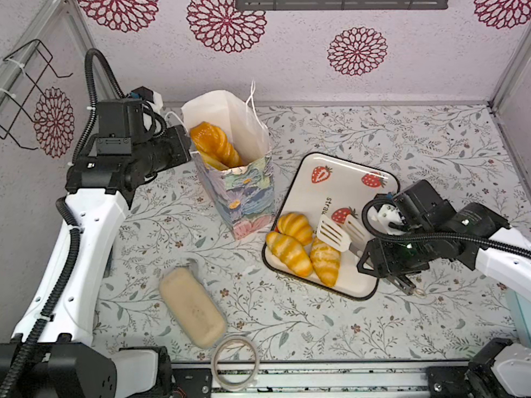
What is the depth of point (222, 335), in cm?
79.7
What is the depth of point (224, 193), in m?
0.81
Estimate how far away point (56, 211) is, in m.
0.48
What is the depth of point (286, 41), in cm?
112.3
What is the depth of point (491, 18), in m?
1.07
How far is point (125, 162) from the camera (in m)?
0.54
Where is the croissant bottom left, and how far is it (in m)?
(290, 253), 0.888 m
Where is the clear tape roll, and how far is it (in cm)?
(250, 380), 75.7 cm
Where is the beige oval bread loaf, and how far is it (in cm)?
(187, 300), 83.3 cm
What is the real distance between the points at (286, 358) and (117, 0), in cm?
91.9
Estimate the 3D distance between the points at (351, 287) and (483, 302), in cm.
28.4
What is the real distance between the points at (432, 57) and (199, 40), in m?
0.67
